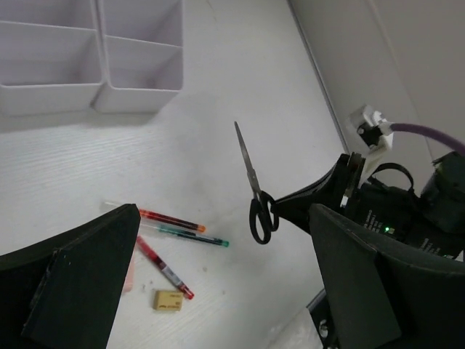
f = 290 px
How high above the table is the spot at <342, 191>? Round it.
Relative to the table, the height of the spot at <342, 191> is 8 inches.

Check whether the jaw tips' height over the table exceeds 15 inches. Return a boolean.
false

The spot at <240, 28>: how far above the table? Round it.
Measured up from the table, the spot at <240, 28> is at 0 inches.

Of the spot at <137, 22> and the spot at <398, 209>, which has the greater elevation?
The one that's higher is the spot at <398, 209>.

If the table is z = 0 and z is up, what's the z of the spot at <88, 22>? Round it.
Relative to the table, the height of the spot at <88, 22> is 3 inches.

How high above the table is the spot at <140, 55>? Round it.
Relative to the table, the height of the spot at <140, 55> is 3 inches.

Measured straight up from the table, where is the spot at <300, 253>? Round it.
Measured up from the table, the spot at <300, 253> is at 0 inches.

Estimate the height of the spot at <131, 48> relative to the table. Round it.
Measured up from the table, the spot at <131, 48> is at 3 inches.

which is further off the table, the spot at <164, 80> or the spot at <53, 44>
Of the spot at <164, 80> and the spot at <53, 44>, the spot at <53, 44> is higher.

